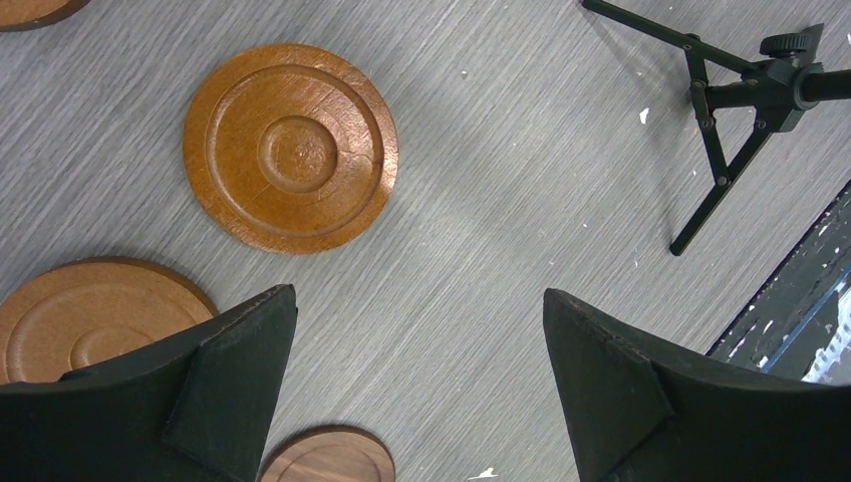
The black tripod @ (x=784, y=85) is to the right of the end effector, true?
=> Yes
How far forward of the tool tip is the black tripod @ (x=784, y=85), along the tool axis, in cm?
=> 13 cm
